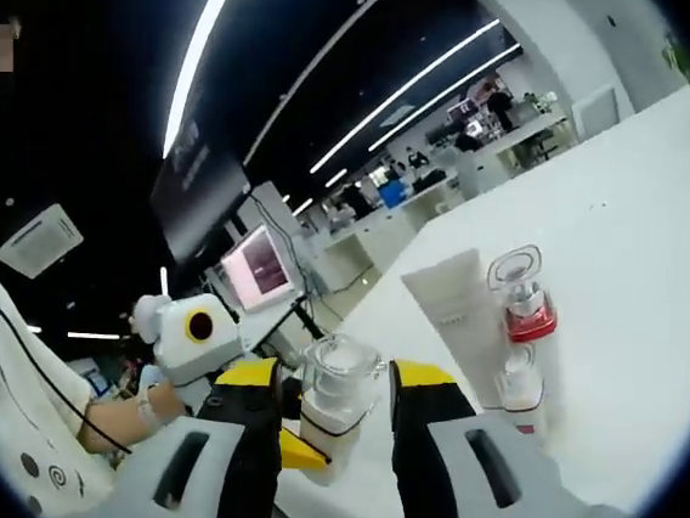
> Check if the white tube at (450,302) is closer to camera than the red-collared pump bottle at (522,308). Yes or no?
No
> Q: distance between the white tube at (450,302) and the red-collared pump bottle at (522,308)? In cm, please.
Roughly 5.2 cm
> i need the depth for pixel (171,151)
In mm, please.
Roughly 672 mm
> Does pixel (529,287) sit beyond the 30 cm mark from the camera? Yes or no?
No
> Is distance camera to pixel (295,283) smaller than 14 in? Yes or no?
No
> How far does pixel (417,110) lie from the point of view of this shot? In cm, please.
Roughly 461.8 cm
